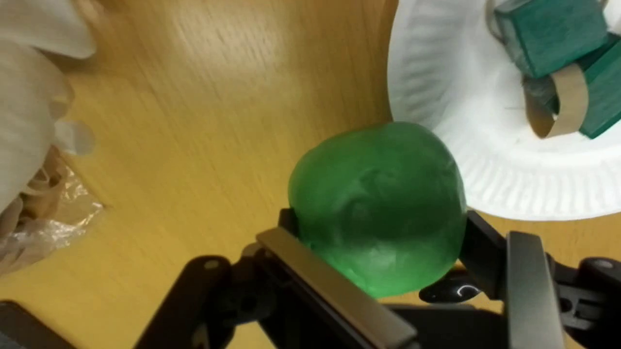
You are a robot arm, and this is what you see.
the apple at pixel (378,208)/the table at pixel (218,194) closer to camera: apple
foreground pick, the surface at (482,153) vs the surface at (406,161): surface at (406,161)
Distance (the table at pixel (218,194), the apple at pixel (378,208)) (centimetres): 16.3
